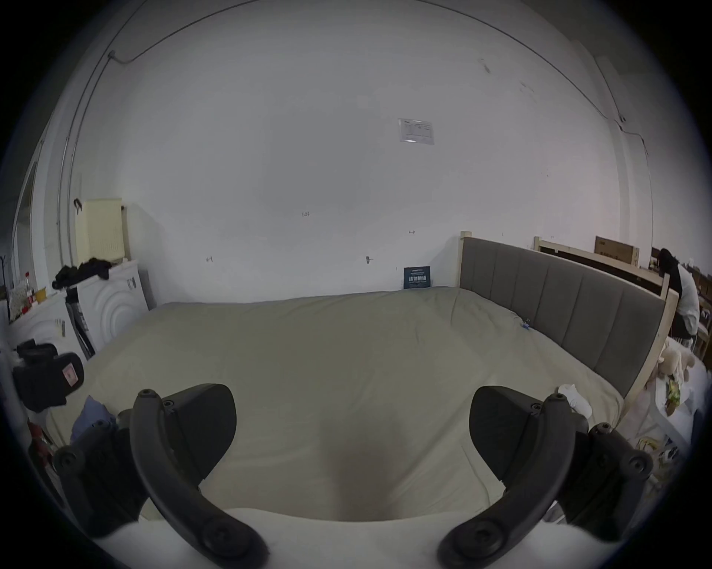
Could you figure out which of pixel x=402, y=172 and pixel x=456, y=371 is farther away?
Pixel x=402, y=172
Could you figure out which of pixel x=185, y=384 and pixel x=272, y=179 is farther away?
Pixel x=272, y=179
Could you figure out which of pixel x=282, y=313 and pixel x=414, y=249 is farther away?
Pixel x=414, y=249
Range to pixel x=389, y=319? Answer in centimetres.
85.8 centimetres
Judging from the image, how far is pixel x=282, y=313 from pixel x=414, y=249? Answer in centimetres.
83.8 centimetres
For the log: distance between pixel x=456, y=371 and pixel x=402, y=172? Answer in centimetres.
106.0 centimetres
